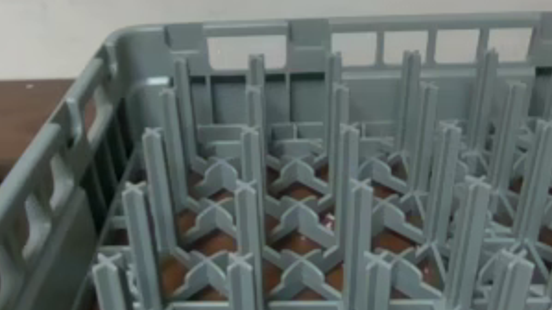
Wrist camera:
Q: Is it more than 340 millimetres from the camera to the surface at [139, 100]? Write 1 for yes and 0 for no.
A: 1
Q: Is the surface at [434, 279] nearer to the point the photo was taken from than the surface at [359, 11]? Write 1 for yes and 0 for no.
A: 1
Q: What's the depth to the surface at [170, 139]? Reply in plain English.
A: The distance from the camera to the surface at [170, 139] comes out to 415 millimetres.
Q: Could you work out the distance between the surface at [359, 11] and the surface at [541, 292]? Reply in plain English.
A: Taking depth into account, the surface at [359, 11] and the surface at [541, 292] are 345 millimetres apart.
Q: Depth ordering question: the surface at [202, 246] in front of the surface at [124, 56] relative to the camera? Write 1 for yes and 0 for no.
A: 1
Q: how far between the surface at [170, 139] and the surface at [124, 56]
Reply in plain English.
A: Straight-line distance, the surface at [170, 139] to the surface at [124, 56]: 81 millimetres.
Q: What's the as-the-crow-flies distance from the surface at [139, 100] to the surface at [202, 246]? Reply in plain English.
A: The direct distance between the surface at [139, 100] and the surface at [202, 246] works out to 150 millimetres.
